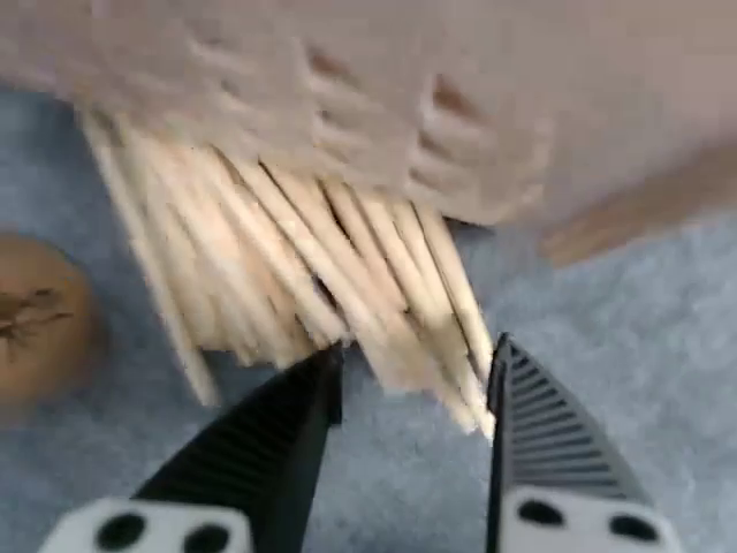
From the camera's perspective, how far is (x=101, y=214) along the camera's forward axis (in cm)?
15.9

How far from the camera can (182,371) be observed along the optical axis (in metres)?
0.16

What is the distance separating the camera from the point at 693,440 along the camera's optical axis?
135 millimetres

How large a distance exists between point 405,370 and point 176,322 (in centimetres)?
6.5

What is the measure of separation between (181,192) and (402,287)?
0.06m

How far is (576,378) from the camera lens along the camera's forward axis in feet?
0.45

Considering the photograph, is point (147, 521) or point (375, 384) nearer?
point (147, 521)

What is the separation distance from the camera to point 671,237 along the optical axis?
0.13m

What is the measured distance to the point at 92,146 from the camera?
14.9 cm

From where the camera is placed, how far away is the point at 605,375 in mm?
137

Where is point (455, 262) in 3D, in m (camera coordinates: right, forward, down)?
(0.022, 0.134, -0.003)

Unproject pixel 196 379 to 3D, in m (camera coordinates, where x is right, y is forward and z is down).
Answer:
(-0.049, 0.149, 0.030)

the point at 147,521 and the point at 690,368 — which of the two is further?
the point at 690,368

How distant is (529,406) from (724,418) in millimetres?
69

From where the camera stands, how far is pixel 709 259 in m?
0.13

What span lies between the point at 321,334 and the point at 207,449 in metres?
0.05

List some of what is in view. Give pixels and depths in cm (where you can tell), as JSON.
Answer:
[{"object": "wooden chopsticks", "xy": [312, 277], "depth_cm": 13.8}, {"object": "basket", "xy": [379, 105]}]

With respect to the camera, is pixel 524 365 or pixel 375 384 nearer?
pixel 524 365
